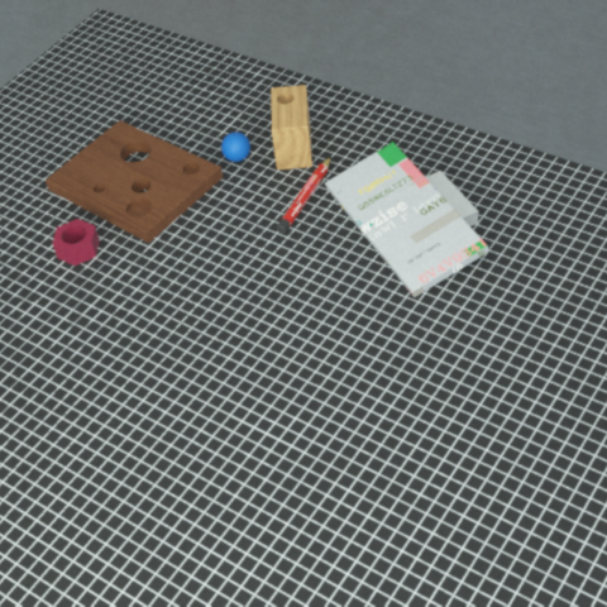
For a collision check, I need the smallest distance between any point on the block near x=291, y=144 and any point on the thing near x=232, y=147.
~0.026 m.

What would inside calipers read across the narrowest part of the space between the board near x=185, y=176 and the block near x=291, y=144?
~0.056 m.

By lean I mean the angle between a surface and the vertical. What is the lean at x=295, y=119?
~90°.

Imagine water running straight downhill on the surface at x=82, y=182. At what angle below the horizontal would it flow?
~0°.

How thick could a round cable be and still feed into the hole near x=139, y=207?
~0.026 m.

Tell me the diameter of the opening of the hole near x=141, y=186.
~0.021 m.

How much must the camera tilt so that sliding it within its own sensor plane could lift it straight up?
~48°.

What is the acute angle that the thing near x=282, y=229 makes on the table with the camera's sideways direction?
~64°.

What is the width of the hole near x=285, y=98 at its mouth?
~0.018 m.

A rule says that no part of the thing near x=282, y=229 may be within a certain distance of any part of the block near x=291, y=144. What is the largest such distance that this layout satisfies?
~0.010 m.

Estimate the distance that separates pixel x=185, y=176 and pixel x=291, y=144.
~0.111 m.

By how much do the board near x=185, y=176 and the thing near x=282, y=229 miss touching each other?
~0.088 m.

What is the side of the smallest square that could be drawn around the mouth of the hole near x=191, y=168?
~0.018 m.

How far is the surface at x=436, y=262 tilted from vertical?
~77°.

